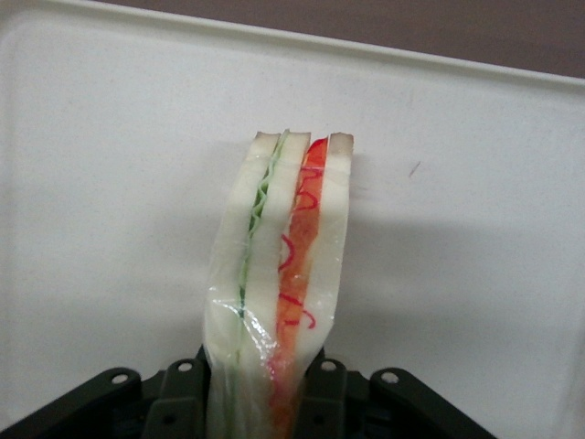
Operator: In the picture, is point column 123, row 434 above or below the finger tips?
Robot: below
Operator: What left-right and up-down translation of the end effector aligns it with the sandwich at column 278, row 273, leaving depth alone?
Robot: right by 0.006 metres, up by 0.042 metres
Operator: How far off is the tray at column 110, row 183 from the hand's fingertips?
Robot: 0.123 metres
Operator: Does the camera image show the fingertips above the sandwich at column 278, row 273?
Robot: no
